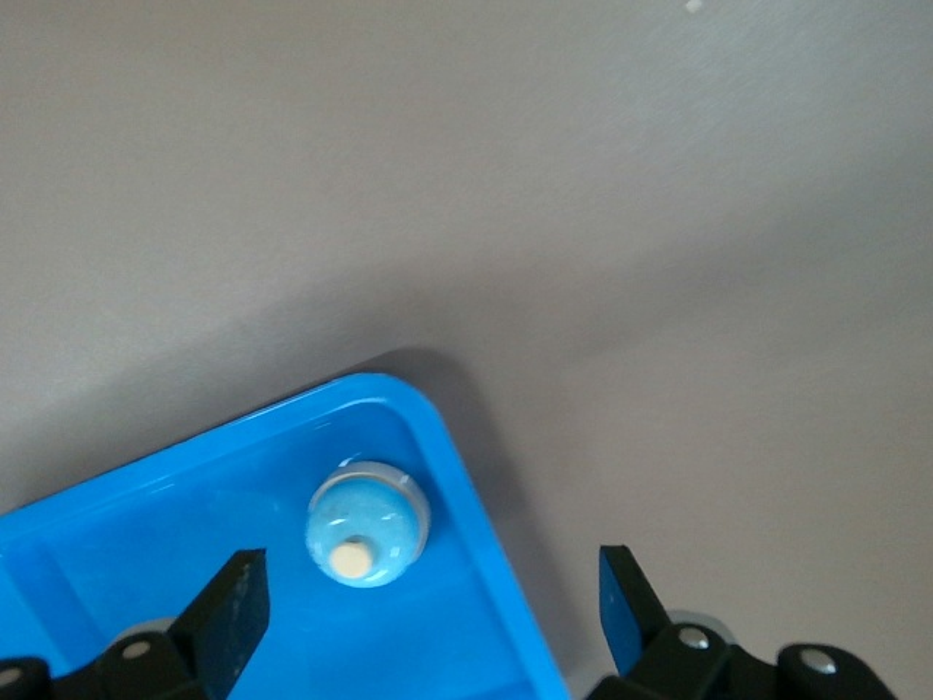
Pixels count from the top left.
how much do we shift the wrist sideways to center the fingers on the bell
Tell me briefly.

Estimate: 3.9 cm to the left.

How far does the arm still need to advance before the fingertips are even with the bell? Tell me briefly.

Close to 10.9 cm.

